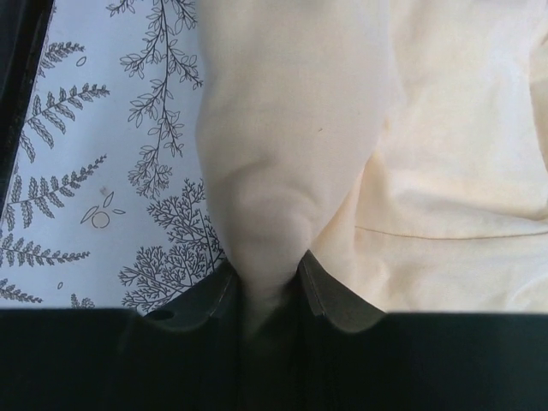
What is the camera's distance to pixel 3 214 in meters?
0.140

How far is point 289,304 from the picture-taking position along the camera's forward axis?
0.115 metres

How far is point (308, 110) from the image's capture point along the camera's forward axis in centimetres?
11.8

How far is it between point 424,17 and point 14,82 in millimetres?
186

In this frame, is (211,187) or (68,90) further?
(68,90)

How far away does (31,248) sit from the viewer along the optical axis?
5.63 inches

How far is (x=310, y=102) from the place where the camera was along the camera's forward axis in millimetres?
118

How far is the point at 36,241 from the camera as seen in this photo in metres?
0.143

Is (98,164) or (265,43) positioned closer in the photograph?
(265,43)

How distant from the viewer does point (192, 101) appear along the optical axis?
0.497 ft

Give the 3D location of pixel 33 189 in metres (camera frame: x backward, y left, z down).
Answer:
(-0.142, 0.102, -0.008)

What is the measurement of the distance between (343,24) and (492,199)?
11.6 cm

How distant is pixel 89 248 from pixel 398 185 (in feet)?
0.475

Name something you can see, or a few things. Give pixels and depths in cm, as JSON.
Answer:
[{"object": "t-shirt", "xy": [274, 171], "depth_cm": 11.2}]

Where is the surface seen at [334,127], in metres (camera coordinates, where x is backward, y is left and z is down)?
(-0.124, -0.022, -0.030)

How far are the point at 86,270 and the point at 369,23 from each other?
0.159 meters

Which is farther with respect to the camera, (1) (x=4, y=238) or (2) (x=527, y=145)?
(2) (x=527, y=145)

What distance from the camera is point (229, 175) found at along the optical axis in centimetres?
11.2
